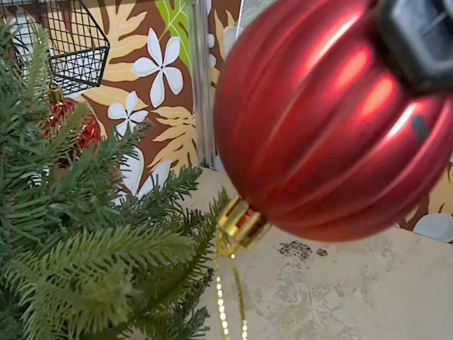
Is the faceted red ornament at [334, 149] too wide for gripper fingers that max out at 0.09 m?
A: Yes B: No
Answer:
B: No
Does the faceted red ornament have to shift right or left so it's in the horizontal middle of the photo?
A: right B: left
Answer:
B: left
